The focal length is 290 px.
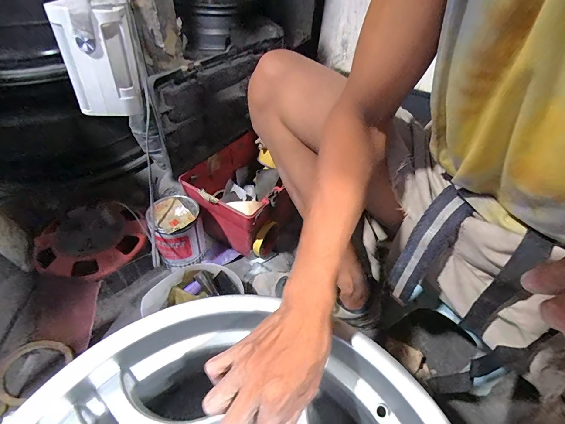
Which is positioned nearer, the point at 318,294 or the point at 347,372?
the point at 318,294

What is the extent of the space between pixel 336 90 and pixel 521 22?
23.5cm

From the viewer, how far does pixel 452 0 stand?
0.650 feet

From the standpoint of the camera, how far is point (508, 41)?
0.191 metres

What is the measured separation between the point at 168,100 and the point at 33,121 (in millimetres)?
335

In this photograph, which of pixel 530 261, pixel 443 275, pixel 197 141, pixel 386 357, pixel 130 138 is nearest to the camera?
pixel 530 261

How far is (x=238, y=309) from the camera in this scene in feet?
1.245

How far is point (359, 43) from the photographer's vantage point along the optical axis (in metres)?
0.301

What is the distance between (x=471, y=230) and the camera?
32.5cm

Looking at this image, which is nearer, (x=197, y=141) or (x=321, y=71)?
(x=321, y=71)

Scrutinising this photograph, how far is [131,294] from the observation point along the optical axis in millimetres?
592

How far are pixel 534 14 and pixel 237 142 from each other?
24.53 inches

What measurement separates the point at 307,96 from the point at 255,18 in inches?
35.20

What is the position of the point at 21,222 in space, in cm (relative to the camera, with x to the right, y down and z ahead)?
(-50.7, 2.0, 57.1)

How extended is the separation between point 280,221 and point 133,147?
472 millimetres

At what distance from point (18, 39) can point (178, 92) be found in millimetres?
293

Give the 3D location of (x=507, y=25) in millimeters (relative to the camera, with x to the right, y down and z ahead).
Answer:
(142, -118, 185)

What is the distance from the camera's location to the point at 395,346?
550 mm

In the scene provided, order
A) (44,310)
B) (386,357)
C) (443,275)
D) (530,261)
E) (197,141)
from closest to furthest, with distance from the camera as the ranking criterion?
(530,261)
(386,357)
(443,275)
(44,310)
(197,141)

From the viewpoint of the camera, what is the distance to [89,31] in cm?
41.1

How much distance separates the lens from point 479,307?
34.0 cm

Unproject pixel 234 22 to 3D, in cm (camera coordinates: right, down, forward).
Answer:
(-16.9, -67.3, 104.3)

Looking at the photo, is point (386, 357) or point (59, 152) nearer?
point (386, 357)
